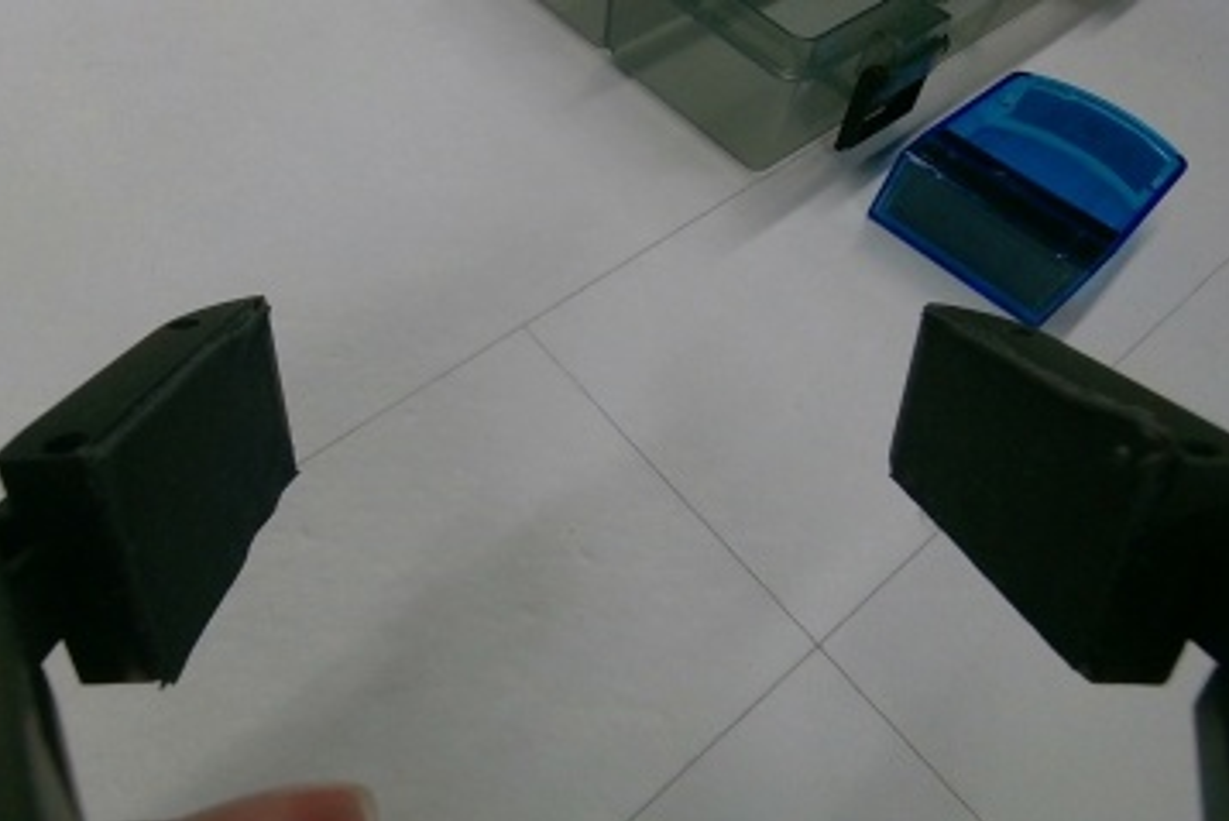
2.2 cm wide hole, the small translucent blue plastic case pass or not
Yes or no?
No
